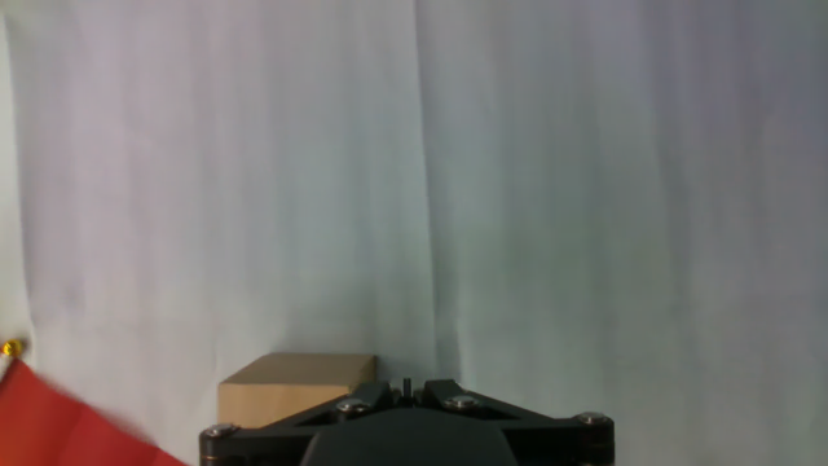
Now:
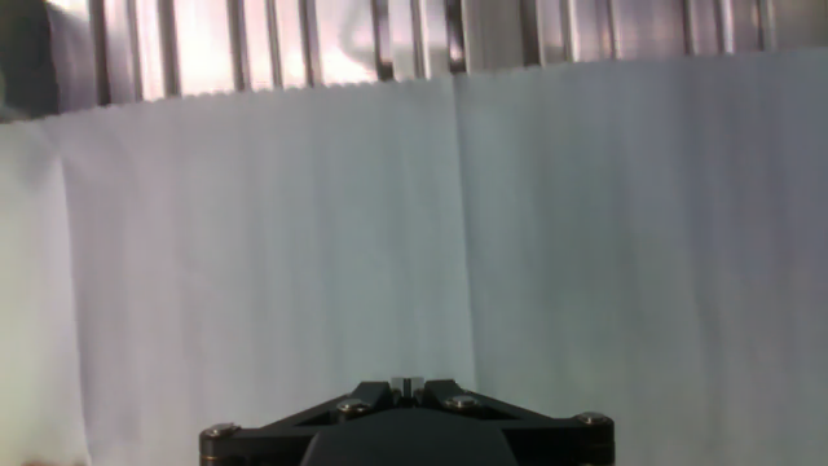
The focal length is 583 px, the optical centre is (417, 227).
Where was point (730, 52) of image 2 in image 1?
out of view
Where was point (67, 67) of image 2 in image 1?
out of view
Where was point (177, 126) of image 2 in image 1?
out of view
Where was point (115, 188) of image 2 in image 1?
[57, 58]
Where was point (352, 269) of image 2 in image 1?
[297, 143]
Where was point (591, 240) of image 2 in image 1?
[544, 113]
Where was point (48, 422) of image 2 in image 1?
out of view
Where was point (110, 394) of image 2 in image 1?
[49, 269]
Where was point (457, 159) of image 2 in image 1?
[407, 29]
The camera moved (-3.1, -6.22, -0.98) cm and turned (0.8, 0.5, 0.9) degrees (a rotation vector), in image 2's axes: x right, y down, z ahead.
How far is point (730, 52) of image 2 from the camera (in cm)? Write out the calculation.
Same point in image 1: out of view, so can't triangulate
Estimated depth ≈ 30.9 cm
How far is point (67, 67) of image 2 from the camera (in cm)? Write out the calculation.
Same point in image 1: out of view, so can't triangulate
Estimated depth ≈ 33.1 cm
